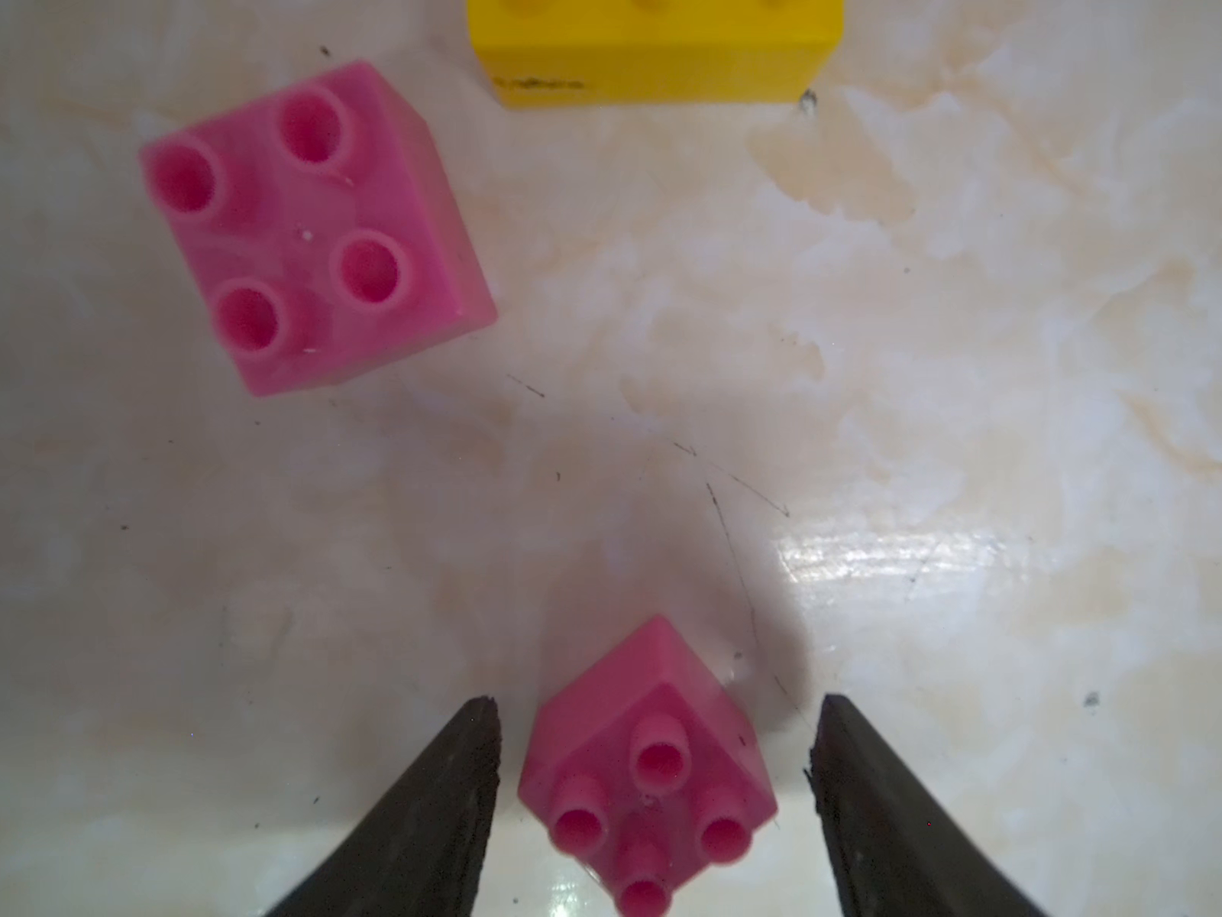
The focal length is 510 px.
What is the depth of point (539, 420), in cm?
8.6
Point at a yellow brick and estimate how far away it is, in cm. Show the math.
Location: (561, 52)
Edges: (476, 53), (829, 53)
Span in pixels = 829 - 476 = 353 px
Real span: about 4.6 cm
Depth = focal length * real span / span in pixels = 510 * 4.6 / 353 = 6.6 cm
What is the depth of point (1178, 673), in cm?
10.2
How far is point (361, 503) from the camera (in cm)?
8.7
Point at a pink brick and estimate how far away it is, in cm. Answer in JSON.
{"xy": [302, 192], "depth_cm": 6.0}
